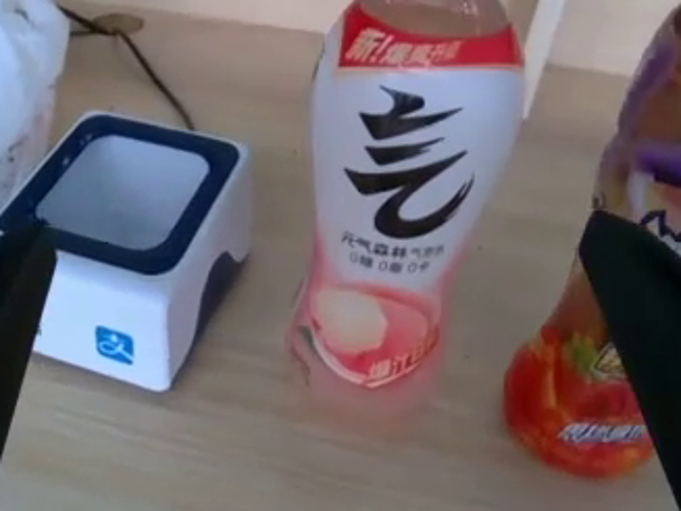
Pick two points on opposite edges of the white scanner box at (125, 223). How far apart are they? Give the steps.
Actual span: about 12.8 cm
Opposite edges: (48, 355), (182, 129)
Span in pixels = sqrt((182 - 48)^2 + (355 - 129)^2) = 263 px
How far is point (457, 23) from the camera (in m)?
0.18
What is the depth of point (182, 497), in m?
0.28
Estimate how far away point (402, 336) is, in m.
0.26
